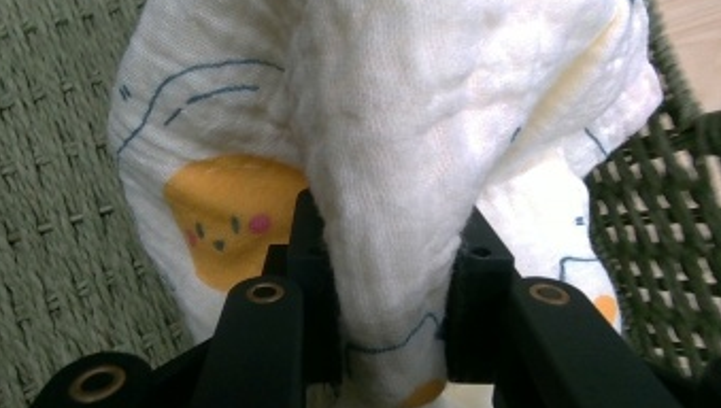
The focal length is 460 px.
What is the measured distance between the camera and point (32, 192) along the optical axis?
0.164 meters

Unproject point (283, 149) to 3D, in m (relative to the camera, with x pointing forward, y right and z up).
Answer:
(0.099, -0.017, 0.012)

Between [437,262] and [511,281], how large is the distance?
1.3 centimetres

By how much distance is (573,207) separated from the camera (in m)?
0.113

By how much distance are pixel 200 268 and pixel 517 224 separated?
7.8 centimetres

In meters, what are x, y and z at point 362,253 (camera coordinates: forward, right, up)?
(0.076, 0.000, -0.008)

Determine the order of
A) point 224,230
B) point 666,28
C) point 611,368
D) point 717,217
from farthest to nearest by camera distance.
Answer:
point 666,28 > point 717,217 > point 224,230 > point 611,368

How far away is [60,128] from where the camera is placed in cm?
17.0

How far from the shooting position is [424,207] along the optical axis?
7.5 cm

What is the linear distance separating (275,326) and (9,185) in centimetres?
15.5

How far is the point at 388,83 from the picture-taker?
0.234 ft

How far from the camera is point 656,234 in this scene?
18.3 cm

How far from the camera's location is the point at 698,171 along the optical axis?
0.158 m

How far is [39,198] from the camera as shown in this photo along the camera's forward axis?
0.165m

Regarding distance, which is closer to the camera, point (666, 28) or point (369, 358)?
point (369, 358)

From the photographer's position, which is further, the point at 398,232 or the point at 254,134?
the point at 254,134

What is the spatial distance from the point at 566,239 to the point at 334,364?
0.063 metres

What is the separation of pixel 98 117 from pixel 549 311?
0.564 ft

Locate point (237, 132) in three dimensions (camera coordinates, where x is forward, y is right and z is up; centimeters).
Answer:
(9.6, -2.6, 1.5)

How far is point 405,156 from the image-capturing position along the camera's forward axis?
0.242 ft

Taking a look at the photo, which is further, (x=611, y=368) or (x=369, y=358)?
(x=369, y=358)

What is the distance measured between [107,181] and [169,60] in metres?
0.097

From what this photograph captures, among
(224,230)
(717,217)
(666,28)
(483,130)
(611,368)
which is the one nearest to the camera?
(611,368)
